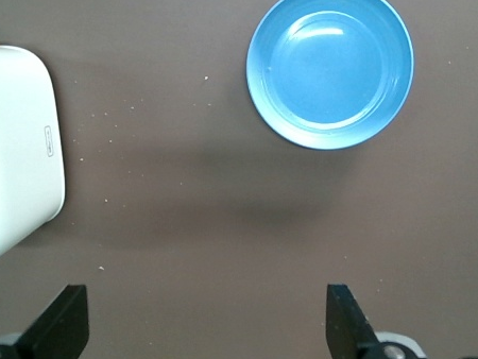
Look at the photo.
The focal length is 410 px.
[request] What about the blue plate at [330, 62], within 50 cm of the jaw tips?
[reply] yes
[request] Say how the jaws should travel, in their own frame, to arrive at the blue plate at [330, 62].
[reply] 12.9 cm to the right, 12.5 cm up, 35.6 cm forward
